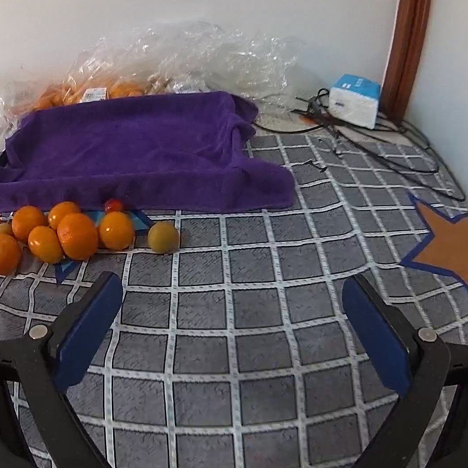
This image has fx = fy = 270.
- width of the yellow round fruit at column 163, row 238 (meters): 0.03
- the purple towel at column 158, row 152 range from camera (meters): 0.33
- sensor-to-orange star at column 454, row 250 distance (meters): 0.23
